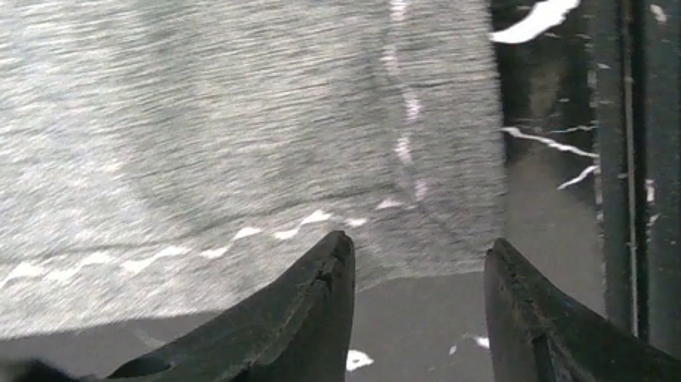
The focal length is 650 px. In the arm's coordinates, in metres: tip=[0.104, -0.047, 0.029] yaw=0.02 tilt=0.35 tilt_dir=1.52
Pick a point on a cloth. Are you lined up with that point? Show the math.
Cloth: at (152, 66)
Where the gripper would land: (416, 207)
Gap right in the image ≈ -0.059 m
Gap up in the image ≈ 0.038 m
Image right, in the arm's axes = (cos(yaw), sin(yaw)) = (cos(0.02), sin(0.02)) = (1.000, 0.020)
Image up, in the arm's axes = (-sin(yaw), cos(yaw)) = (-0.020, 1.000)
Move = gap right × image right + gap up × image up = -0.059 × (1.000, 0.020) + 0.038 × (-0.020, 1.000) = (-0.060, 0.037) m
Target = tip + move = (0.104, -0.047) + (-0.060, 0.037) = (0.044, -0.010) m
Distance to move = √((-0.060)² + 0.037²) = 0.070 m
Lined up (within 0.02 m)? 0.070 ≥ 0.02, so no
